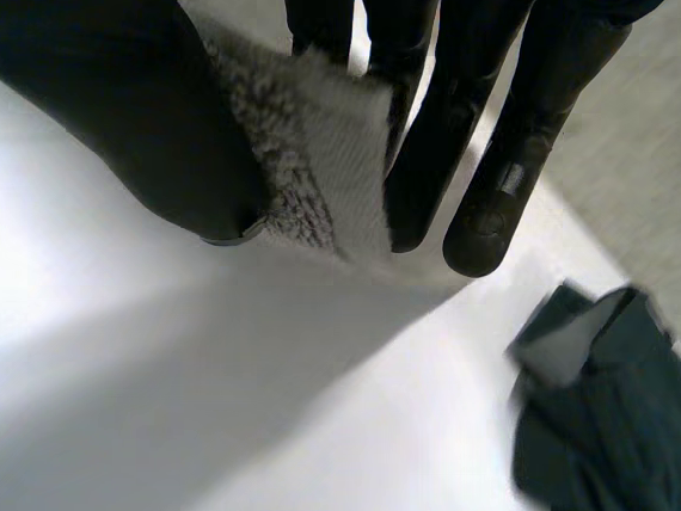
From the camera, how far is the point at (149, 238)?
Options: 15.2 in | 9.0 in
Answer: 9.0 in
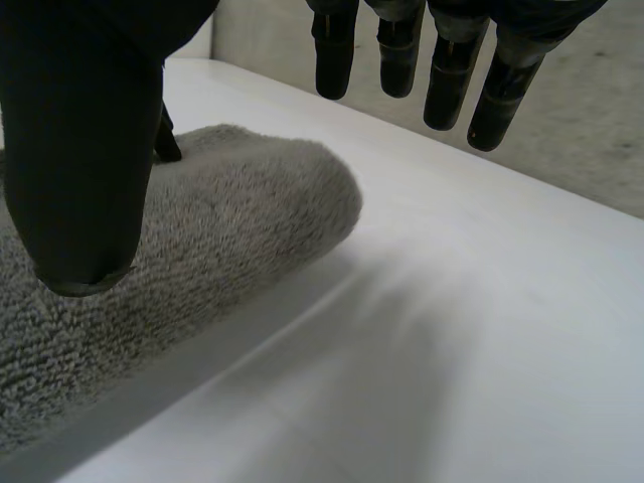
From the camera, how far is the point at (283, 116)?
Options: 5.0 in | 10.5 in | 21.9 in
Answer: 21.9 in
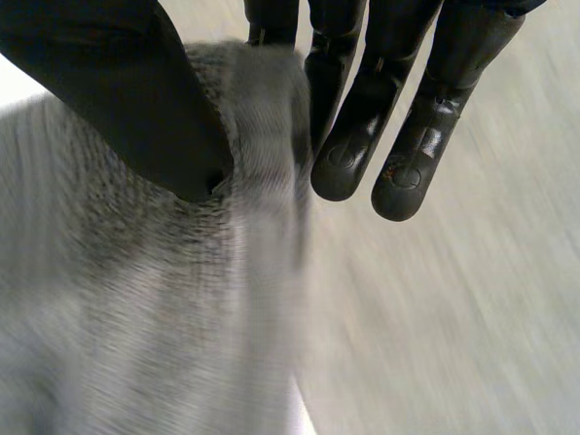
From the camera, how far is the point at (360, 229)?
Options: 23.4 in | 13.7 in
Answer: 23.4 in
